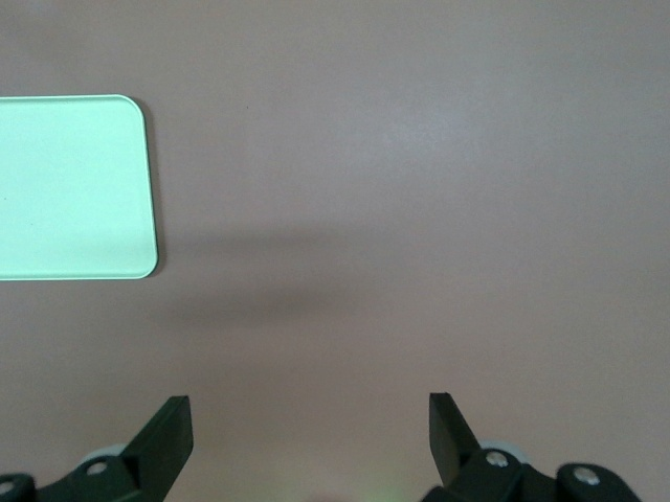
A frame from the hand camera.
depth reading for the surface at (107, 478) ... 0.10 metres
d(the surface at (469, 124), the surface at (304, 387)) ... 0.47 metres
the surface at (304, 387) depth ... 0.65 metres
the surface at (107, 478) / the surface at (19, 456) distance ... 0.82 metres
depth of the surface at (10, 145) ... 0.58 metres
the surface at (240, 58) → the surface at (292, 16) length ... 0.09 metres
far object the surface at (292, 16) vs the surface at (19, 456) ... the surface at (19, 456)
